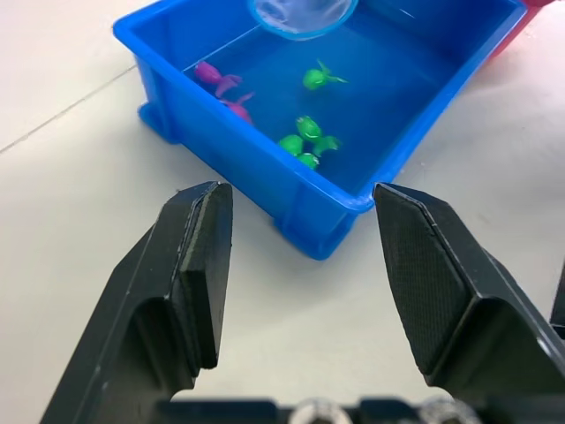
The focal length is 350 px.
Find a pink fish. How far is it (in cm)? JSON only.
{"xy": [205, 71], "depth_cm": 26.5}
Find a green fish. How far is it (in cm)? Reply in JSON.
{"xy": [309, 128], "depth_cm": 25.4}
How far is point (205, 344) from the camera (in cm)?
6.5
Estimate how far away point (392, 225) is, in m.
0.086
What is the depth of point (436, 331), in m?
0.064
